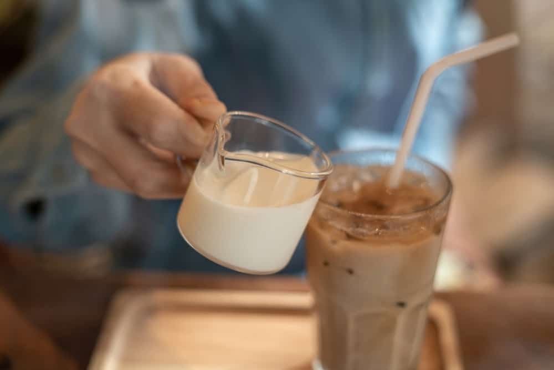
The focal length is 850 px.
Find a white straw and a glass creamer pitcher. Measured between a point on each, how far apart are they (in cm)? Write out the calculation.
White straw: at (426, 89), depth ≈ 43.0 cm
Glass creamer pitcher: at (252, 193), depth ≈ 41.9 cm
Difference across the image ≈ 10.3 cm
Depth difference = 43.0 − 41.9 = 1.1 cm
Distance = √(difference across the image² + depth difference²) = √(10.3² + 1.1²) = 10.4 cm
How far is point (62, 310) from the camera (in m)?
0.570
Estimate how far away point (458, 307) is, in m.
0.573
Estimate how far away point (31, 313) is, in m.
0.566
